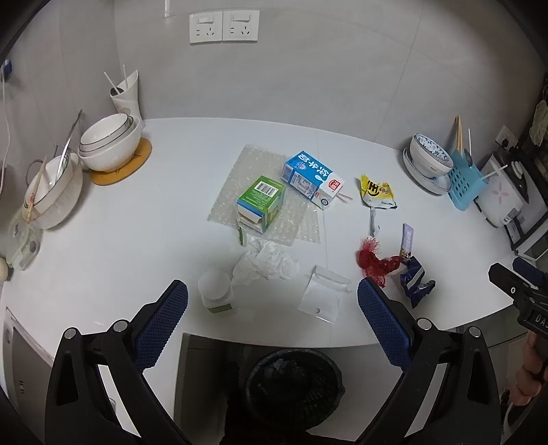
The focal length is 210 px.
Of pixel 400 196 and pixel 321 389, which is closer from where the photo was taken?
pixel 400 196

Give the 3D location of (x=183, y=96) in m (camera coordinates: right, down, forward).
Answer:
(-0.252, -0.368, 0.484)

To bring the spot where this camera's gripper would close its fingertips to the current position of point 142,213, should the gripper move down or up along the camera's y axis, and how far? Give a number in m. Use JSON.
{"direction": "up", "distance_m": 0.058}

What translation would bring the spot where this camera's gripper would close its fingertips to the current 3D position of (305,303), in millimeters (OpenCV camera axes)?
(49, 78, 160)

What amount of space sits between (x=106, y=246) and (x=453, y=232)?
0.793m

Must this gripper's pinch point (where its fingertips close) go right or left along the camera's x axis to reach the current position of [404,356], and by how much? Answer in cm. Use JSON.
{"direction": "right", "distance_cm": 5.0}

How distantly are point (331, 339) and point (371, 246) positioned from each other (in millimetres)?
171

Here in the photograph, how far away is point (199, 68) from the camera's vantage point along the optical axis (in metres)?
0.415

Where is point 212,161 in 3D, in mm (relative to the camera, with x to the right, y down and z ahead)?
(-131, -142, 440)

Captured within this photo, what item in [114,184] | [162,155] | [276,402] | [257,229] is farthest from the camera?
[276,402]

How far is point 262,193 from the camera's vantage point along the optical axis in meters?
0.326

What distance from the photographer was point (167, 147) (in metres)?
0.462

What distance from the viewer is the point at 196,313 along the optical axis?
0.875 feet

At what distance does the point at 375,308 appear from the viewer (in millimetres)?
86

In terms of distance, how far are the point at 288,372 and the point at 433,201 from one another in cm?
76.8

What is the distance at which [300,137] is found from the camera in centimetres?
52.7

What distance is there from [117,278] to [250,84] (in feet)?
1.734

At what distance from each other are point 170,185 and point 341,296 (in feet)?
1.243

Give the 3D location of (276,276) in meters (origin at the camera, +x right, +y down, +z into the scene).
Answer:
(0.007, 0.076, 0.308)

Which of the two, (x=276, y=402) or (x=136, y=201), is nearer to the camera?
(x=136, y=201)

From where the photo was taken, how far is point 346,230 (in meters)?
0.372

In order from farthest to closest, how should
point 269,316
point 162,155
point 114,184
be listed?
point 162,155, point 114,184, point 269,316

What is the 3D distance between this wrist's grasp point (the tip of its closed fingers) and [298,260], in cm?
20.3

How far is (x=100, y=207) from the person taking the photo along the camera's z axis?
34.1 centimetres

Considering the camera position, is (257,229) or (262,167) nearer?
(257,229)

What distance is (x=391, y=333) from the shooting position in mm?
68

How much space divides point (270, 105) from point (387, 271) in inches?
19.34
